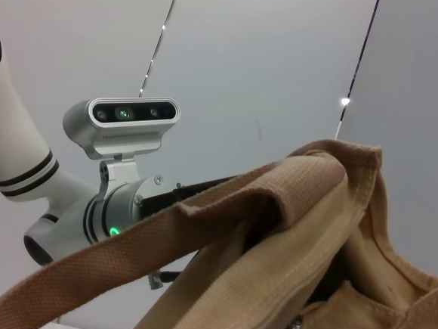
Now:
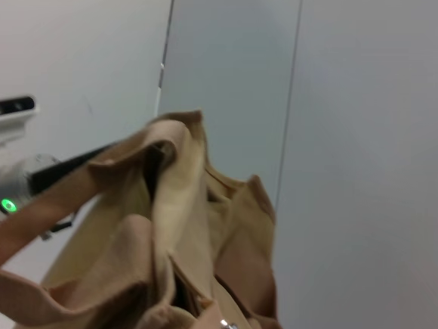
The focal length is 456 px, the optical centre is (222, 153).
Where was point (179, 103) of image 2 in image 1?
[364, 137]
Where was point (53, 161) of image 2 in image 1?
[176, 187]
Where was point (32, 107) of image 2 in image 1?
[173, 116]
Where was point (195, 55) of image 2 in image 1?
[393, 81]
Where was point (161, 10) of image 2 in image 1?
[358, 29]
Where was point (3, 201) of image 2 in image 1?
[111, 228]
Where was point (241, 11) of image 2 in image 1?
out of view
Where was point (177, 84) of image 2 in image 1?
[366, 114]
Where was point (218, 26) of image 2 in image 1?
[430, 45]
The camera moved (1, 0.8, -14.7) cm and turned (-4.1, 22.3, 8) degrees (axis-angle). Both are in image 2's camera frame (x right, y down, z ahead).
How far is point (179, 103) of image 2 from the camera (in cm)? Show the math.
Same point in image 1: (364, 137)
Lens distortion: small
Without the rotation = (364, 137) rotated by (4.1, -22.3, -8) degrees = (177, 98)
Disparity in y = 98 - 103 = -5 px, too small to triangulate
Depth by eye ≈ 102.9 cm
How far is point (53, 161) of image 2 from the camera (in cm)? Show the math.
Same point in image 1: (176, 187)
Lens distortion: small
Without the rotation = (176, 187) rotated by (4.1, -22.3, -8) degrees = (-16, 177)
Disparity in x = -16 - 53 = -69 px
Pixels from centre = -16 - 222 = -238 px
Depth = (focal length * move right - pixels from centre * move ahead) / disparity = (456 * 1 - (-238) * (-14.7)) / (-69) = (456 - 3498.6) / (-69) = -3042.6 / (-69) = 44.1 cm
